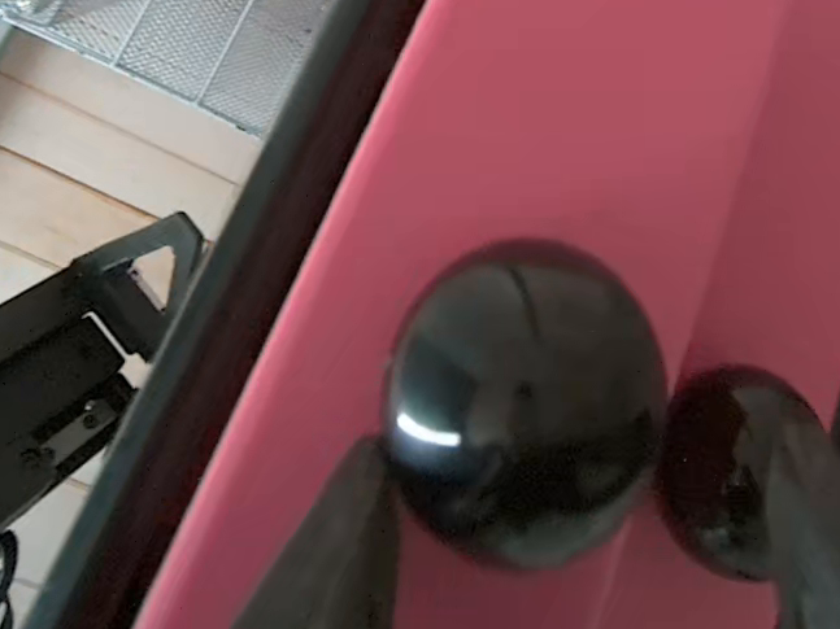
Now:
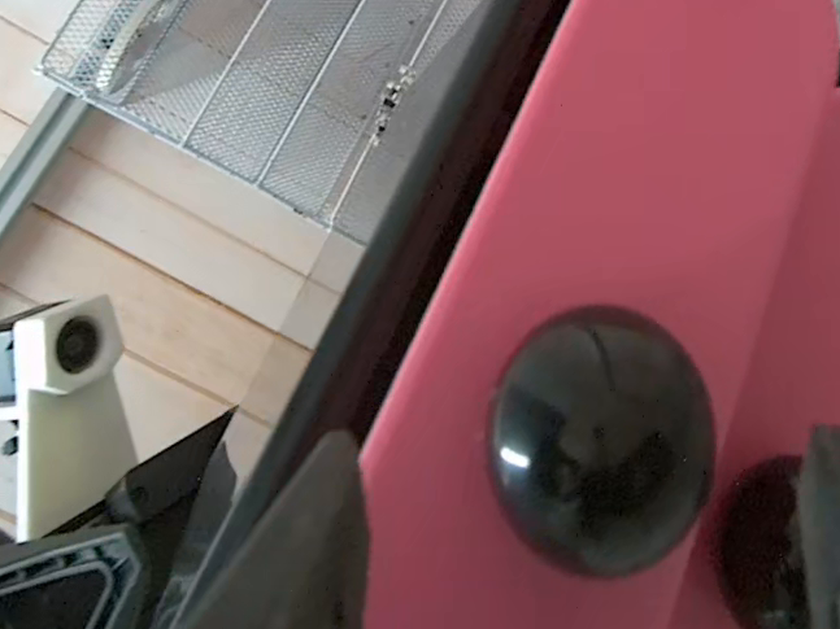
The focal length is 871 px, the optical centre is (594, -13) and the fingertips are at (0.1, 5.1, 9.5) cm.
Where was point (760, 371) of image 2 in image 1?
[714, 300]
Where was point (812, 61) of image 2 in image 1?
out of view
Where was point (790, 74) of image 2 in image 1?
out of view
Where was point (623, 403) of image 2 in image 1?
[553, 359]
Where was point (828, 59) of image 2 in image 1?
out of view
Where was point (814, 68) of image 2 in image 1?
out of view
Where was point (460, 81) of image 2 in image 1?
out of view
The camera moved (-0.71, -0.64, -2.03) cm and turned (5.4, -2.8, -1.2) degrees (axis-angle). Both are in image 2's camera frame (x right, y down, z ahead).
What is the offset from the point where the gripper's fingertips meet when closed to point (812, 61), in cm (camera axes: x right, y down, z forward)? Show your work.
Match in image 1: out of view, so can't triangulate
Estimated depth ~ 15.8 cm
Right of the camera = (x - centre x) * depth / focal length = (812 - 594) * 15.8 / 871 = 4.0 cm
Down from the camera = (y - centre y) * depth / focal length = (61 - (-13)) * 15.8 / 871 = 1.3 cm
Offset = (right, down, depth) - fingertips = (4.0, 1.3, 15.8) - (0.1, 5.1, 9.5) = (3.9, -3.8, 6.3) cm
Between the fingers? no
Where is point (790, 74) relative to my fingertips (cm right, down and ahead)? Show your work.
Match in image 1: out of view, so can't triangulate
Estimated depth ~ 15.7 cm
Right of the camera = (x - centre x) * depth / focal length = (790 - 594) * 15.7 / 871 = 3.5 cm
Down from the camera = (y - centre y) * depth / focal length = (74 - (-13)) * 15.7 / 871 = 1.6 cm
Offset = (right, down, depth) - fingertips = (3.5, 1.6, 15.7) - (0.1, 5.1, 9.5) = (3.4, -3.5, 6.2) cm
Between the fingers? no
